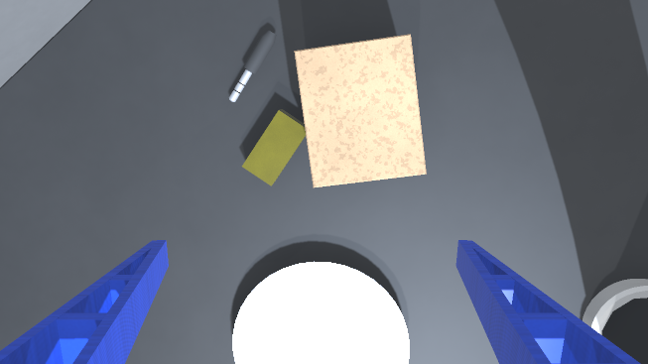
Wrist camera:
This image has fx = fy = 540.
- How far apart are the fingertips and the plug?
- 29.6 centimeters.
- If the end effector should aim straight at the box @ (361, 111), what in-plane move is needed?
- Right by 3.3 centimeters, then up by 0.0 centimeters.
- if the hand moves 60 centimeters straight ahead, does it still fall short of the block @ (275, 147)
Answer yes or no.
- No.
- How far must I push the gripper forward so the fingertips line up with the plate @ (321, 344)?
- 25.0 centimeters.
- Based on this wrist cam shot, is the block @ (275, 147) left of where the TCP is now? Answer yes or no.
- Yes.
- Move the end effector until it points at point (54, 60) — how far in each direction, sideways and vertical?
- Left by 22.5 centimeters, then up by 1.8 centimeters.
